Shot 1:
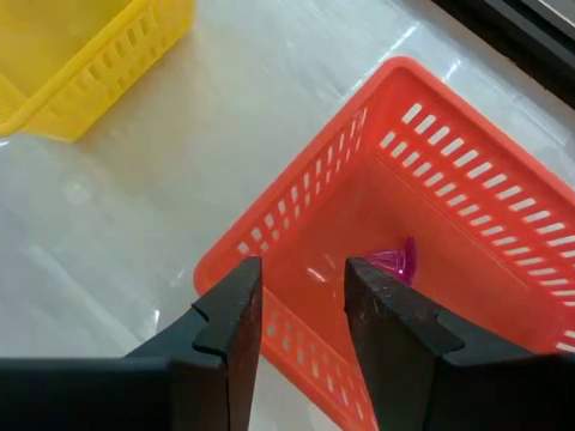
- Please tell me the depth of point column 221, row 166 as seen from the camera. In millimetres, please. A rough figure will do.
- 192 mm, roughly.
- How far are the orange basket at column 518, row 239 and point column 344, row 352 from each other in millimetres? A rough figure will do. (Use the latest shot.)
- That's roughly 91 mm.
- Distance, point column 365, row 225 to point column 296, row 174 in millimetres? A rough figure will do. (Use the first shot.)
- Around 66 mm.
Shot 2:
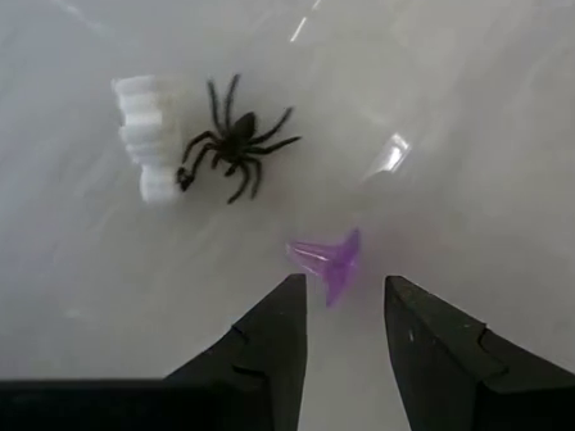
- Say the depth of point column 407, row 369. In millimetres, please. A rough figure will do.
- 86 mm or so.
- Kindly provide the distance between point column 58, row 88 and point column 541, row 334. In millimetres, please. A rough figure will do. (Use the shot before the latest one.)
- Approximately 230 mm.
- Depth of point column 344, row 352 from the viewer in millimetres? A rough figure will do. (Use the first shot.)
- Point column 344, row 352 sits about 178 mm away.
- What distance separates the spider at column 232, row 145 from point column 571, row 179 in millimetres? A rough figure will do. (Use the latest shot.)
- Close to 103 mm.
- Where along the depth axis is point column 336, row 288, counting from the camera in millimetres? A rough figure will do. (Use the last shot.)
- 126 mm or so.
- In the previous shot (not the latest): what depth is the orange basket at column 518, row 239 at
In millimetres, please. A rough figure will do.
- About 172 mm from the camera.
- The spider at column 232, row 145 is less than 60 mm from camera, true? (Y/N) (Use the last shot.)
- N
